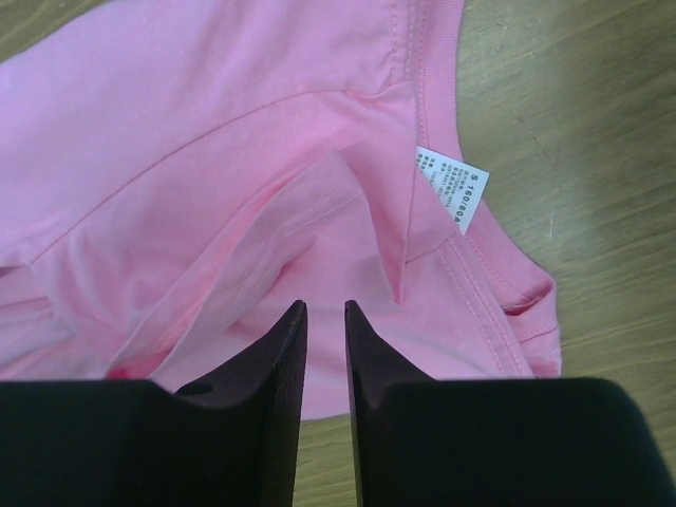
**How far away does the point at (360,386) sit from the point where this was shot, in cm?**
From where the picture was taken, the point at (360,386) is about 7.6cm away.

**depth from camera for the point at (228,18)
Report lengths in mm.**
The z-distance from the camera to the point at (228,18) is 161mm.

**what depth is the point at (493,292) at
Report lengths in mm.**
The point at (493,292) lies at roughly 195mm from the camera.

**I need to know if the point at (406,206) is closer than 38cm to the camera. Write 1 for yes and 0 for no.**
1

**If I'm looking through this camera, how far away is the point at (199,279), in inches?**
Measured from the camera, the point at (199,279) is 7.6in away.

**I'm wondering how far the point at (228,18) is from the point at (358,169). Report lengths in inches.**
The segment joining the point at (358,169) and the point at (228,18) has a length of 3.1in.

